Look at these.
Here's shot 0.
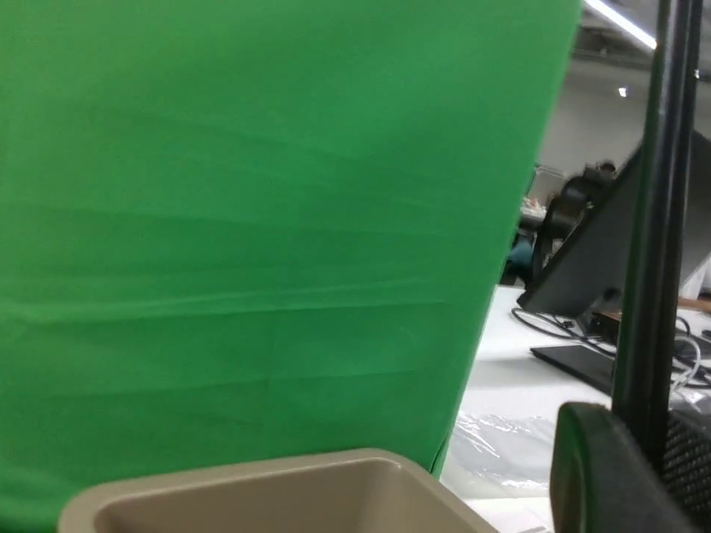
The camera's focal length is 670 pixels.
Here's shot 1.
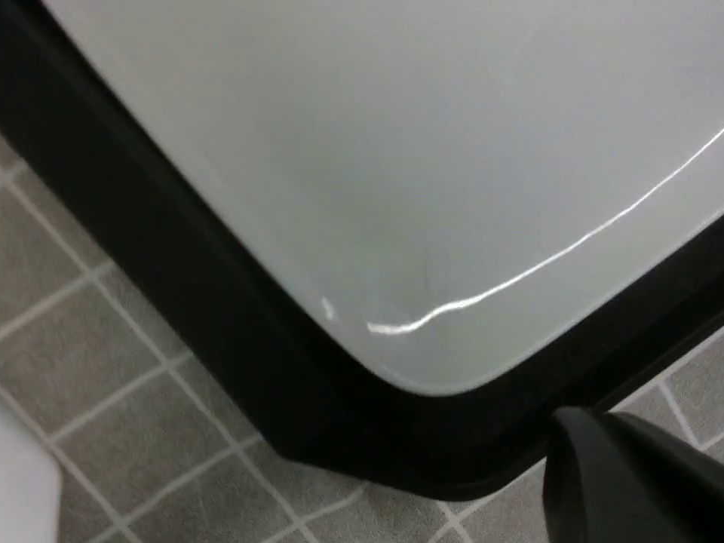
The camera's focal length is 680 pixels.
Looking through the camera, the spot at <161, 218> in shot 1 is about 190 millimeters away.
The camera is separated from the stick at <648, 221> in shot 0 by 100 millimeters.
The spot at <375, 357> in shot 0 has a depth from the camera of 408 millimeters.
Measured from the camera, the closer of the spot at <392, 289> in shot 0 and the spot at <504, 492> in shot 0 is the spot at <392, 289> in shot 0.
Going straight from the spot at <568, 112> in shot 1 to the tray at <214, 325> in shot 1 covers 131 millimeters.
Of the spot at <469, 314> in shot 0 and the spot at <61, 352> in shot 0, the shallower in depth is the spot at <61, 352> in shot 0.
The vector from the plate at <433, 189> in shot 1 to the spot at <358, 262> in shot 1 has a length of 34 millimeters.
